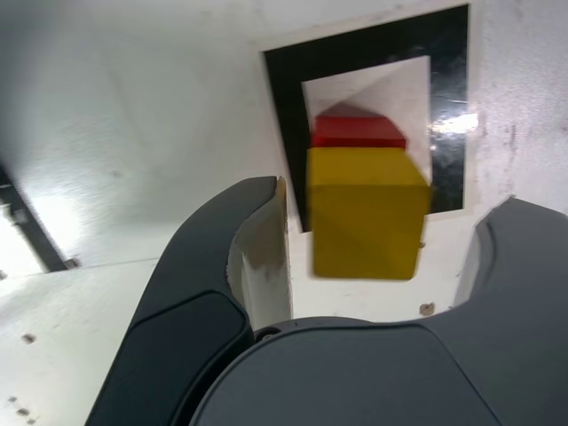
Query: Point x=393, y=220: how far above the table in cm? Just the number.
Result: 8.2
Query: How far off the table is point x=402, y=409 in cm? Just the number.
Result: 15.7
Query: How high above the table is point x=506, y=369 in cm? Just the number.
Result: 15.1
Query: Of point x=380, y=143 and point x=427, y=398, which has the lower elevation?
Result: point x=380, y=143
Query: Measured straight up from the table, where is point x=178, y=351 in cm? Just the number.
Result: 14.6
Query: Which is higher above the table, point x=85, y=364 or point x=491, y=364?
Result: point x=491, y=364
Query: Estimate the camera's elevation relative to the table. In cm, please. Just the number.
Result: 18.8
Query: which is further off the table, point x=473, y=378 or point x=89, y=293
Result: point x=473, y=378
